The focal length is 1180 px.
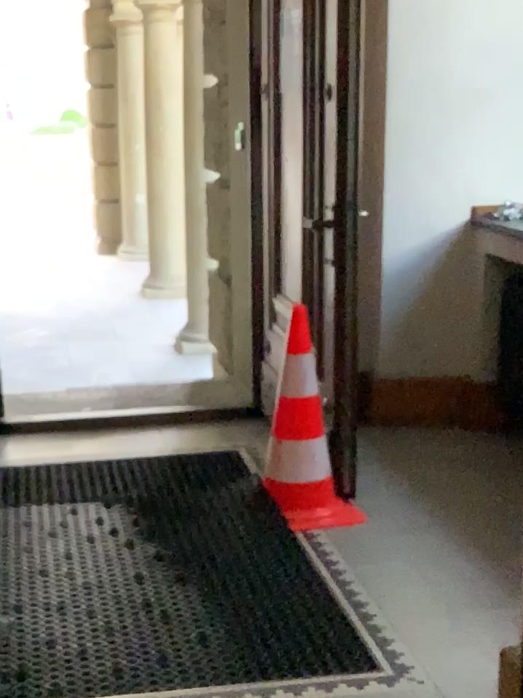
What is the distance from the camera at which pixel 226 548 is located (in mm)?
3820

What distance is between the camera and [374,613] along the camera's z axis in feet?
10.9

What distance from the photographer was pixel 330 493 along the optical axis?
160 inches

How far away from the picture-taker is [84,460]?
469 centimetres

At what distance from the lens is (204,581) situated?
3566mm

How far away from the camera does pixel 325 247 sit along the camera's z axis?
4.23 metres

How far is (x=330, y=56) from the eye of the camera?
413 centimetres

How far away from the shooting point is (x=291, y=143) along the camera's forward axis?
4245mm
